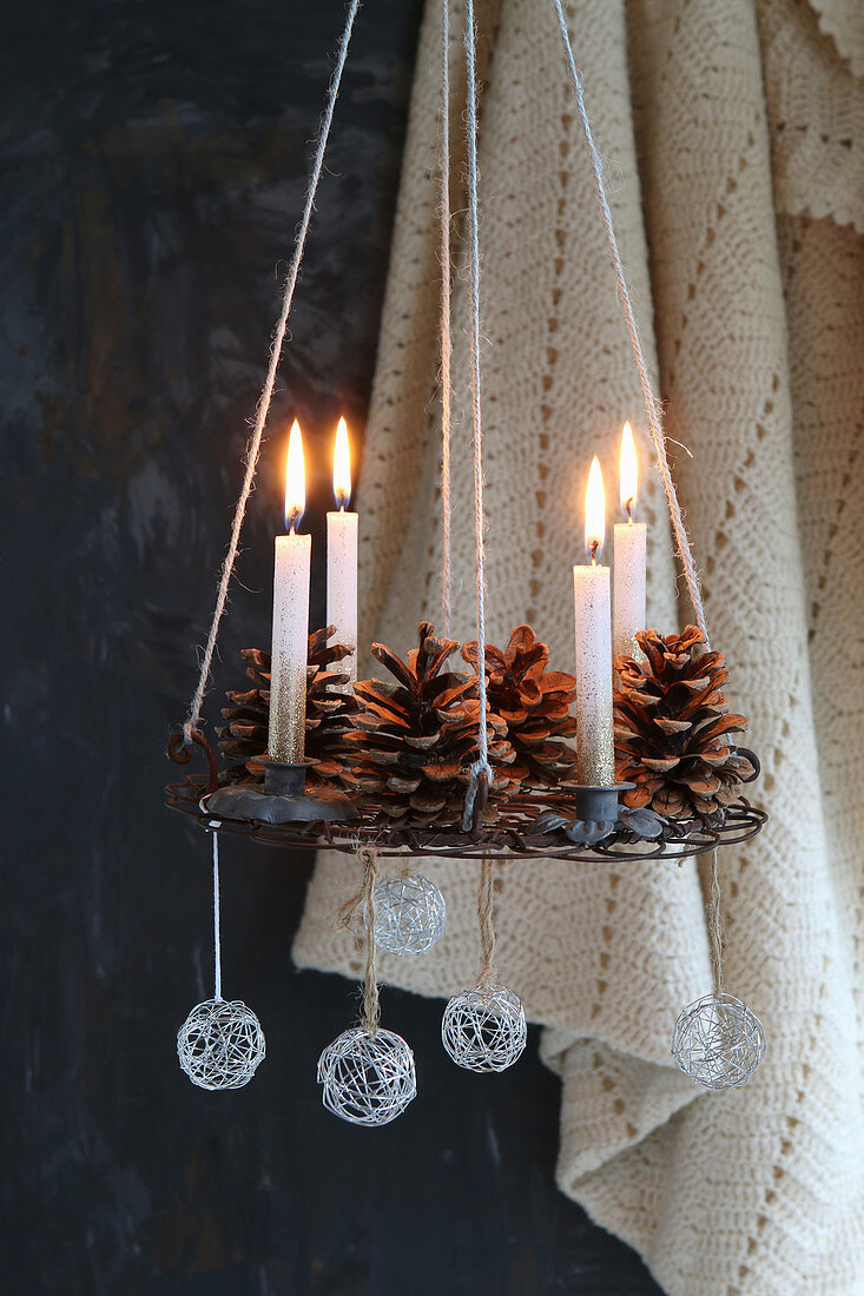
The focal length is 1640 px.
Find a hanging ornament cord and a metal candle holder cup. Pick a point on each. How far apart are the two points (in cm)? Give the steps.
Hanging ornament cord: at (369, 931), depth ≈ 60.3 cm
Metal candle holder cup: at (281, 799), depth ≈ 55.4 cm
Gap across the image ≈ 6.0 cm
Depth gap = 60.3 - 55.4 = 4.9 cm
Distance = sqrt(gap across the image^2 + depth gap^2) = sqrt(6.0^2 + 4.9^2) = 7.7 cm
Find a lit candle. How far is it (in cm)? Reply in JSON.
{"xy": [289, 619], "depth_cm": 58.5}
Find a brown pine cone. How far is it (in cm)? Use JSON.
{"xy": [422, 738], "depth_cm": 55.7}
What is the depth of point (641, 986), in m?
0.832
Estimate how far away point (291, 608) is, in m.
0.587
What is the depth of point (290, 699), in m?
0.584
